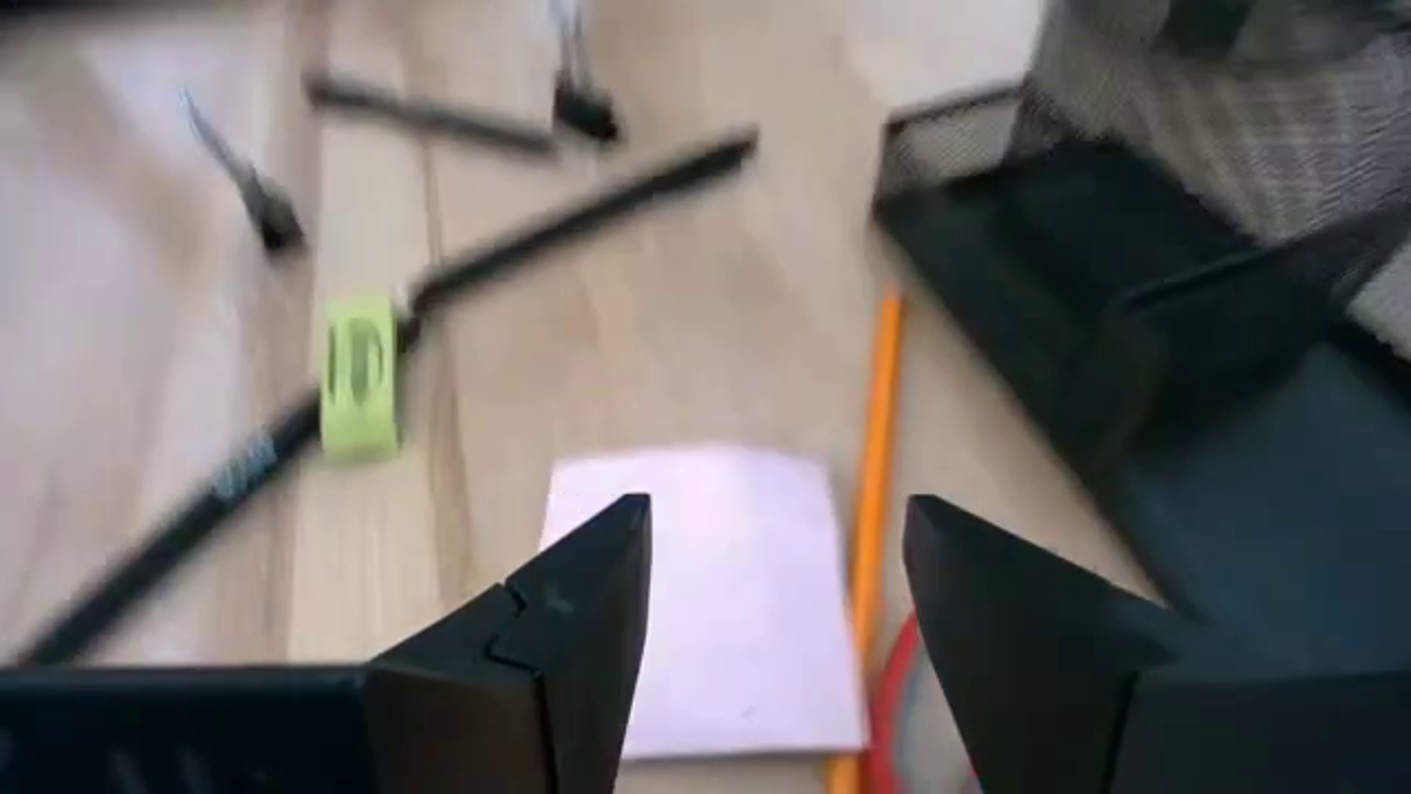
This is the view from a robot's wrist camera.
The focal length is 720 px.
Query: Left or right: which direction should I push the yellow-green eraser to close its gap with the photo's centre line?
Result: right
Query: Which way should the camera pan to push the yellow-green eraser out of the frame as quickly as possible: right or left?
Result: right
